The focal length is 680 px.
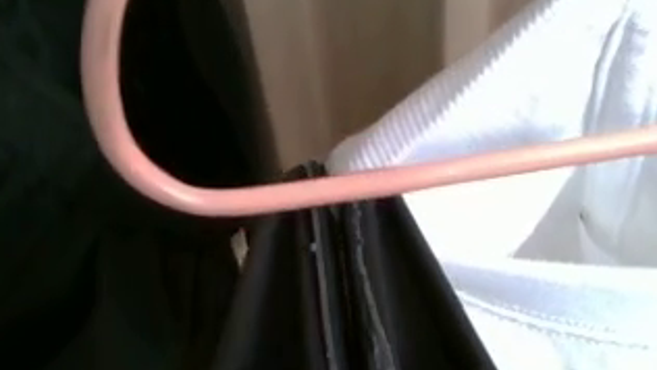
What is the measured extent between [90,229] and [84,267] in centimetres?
1.7

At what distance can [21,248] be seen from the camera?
10.62 inches

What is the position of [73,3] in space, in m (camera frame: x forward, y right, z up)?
(0.403, -0.155, 0.110)

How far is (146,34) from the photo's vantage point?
1.357 feet

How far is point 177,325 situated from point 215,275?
48 millimetres

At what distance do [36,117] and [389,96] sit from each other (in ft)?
1.80

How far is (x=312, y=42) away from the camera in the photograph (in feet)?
2.34

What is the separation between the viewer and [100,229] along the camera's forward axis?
0.994 feet

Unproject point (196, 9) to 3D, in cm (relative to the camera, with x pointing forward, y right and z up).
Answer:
(44.9, -8.9, 11.6)

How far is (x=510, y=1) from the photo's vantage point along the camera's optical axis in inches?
28.87

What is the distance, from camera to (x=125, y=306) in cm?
30.4

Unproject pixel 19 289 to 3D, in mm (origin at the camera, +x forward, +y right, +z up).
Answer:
(266, -127, -43)

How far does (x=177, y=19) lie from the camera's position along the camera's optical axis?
1.327ft

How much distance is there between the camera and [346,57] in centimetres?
74.1

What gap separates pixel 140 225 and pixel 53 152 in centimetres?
5.6

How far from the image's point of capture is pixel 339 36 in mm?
723
